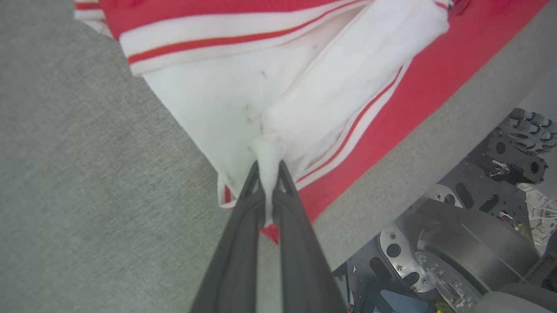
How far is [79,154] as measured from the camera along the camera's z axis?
124 millimetres

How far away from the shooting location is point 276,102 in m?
0.12

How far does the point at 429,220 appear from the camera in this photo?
355 mm

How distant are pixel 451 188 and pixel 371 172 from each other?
39.1cm

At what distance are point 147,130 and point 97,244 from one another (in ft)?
0.26

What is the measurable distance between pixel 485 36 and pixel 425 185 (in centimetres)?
12.4

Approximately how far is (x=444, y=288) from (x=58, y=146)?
1.669 ft

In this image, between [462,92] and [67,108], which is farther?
[462,92]

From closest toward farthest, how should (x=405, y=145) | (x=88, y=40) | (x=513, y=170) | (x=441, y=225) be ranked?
1. (x=88, y=40)
2. (x=405, y=145)
3. (x=441, y=225)
4. (x=513, y=170)

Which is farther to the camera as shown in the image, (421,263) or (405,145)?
(421,263)

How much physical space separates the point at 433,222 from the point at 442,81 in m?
0.29

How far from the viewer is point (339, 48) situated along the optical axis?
118 millimetres

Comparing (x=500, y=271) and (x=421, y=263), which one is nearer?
(x=500, y=271)

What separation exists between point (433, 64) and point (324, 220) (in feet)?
0.45

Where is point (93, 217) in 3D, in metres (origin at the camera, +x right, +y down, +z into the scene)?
(-0.114, 0.043, 0.127)

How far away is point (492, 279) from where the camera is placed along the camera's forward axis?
0.786 ft

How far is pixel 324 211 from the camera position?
0.15 metres

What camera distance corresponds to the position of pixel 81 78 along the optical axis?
12.2cm

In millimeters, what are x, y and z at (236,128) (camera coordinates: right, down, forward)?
(-25, -12, 126)

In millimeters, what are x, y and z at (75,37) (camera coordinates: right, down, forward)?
(-121, -66, 121)

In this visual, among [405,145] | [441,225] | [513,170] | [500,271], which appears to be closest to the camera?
[405,145]

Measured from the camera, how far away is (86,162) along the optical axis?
0.12 meters

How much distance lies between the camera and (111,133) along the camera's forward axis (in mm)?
125
